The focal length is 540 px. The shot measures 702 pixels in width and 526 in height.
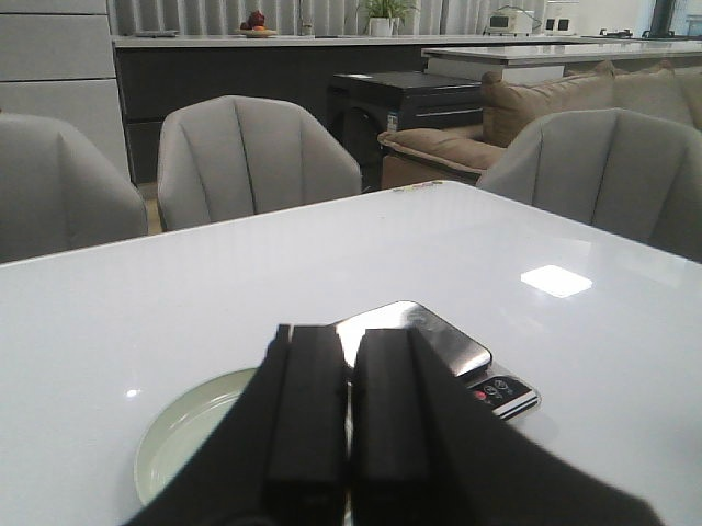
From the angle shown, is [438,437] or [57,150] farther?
[57,150]

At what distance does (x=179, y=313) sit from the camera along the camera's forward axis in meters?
0.67

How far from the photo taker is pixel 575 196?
123.3 cm

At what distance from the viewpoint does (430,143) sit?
195.5 cm

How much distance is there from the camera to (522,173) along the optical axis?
1191 mm

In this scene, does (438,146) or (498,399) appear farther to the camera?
(438,146)

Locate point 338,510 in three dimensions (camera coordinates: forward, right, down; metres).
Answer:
(0.073, -0.002, 0.037)

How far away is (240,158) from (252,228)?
0.40 metres

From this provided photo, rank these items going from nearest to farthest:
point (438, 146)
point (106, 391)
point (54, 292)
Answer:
point (106, 391)
point (54, 292)
point (438, 146)

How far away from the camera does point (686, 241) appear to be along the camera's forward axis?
1.09 meters

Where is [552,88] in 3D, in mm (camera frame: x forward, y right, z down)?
(2216, 820, -616)

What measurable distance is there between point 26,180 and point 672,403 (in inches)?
43.00

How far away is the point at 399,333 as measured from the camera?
115 mm

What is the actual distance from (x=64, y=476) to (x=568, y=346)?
0.52 m

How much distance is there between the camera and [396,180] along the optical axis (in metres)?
2.09

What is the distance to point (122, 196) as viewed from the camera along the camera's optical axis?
41.38 inches

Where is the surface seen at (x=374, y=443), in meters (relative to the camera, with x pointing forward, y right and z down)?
(0.083, 0.003, 0.032)

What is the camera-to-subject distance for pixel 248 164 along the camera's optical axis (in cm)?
130.2

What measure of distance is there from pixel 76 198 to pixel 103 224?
0.07 metres

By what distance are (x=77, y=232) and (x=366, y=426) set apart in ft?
3.67

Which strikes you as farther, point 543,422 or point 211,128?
point 211,128

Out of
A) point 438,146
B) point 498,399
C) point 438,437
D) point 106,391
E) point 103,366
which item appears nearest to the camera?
point 438,437

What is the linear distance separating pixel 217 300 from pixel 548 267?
484mm
